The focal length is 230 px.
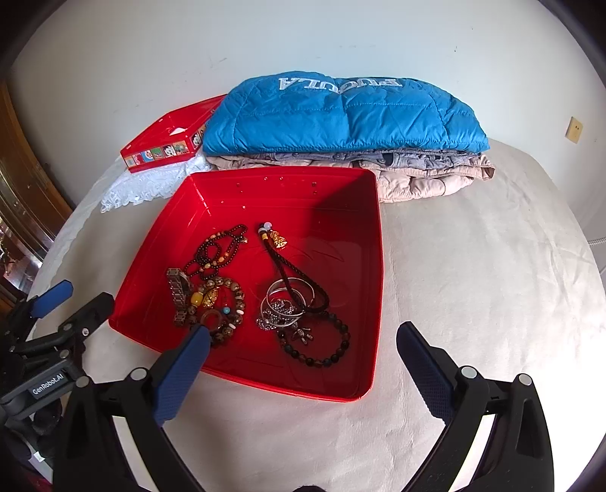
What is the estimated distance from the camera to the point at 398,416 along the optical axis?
0.158 metres

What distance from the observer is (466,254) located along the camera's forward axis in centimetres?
24.0

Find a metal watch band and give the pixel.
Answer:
(178,290)

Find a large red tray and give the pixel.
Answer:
(375, 265)

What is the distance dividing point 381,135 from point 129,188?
49.5cm

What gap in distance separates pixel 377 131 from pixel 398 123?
34 millimetres

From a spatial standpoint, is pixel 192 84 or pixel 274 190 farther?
pixel 192 84

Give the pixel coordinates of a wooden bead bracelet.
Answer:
(231,303)

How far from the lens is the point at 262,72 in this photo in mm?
437

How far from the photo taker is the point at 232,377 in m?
0.137

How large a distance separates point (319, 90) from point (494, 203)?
0.348 meters

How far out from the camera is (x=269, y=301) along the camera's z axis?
235 mm

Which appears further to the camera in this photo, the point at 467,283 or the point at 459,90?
the point at 459,90

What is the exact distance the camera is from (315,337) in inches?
8.33

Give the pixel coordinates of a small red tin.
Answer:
(166,136)

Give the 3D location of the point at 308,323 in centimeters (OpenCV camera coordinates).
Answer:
(0.6, 6.3, 22.0)

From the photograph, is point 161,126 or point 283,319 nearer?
point 283,319

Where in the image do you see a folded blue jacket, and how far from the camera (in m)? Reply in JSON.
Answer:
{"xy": [341, 114], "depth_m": 0.285}

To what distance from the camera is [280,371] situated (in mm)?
196

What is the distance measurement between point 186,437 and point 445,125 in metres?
0.497

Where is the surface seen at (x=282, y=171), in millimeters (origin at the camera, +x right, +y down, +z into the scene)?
(-25, -105, 268)

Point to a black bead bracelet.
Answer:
(322, 344)

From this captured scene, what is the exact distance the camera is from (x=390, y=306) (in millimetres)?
219
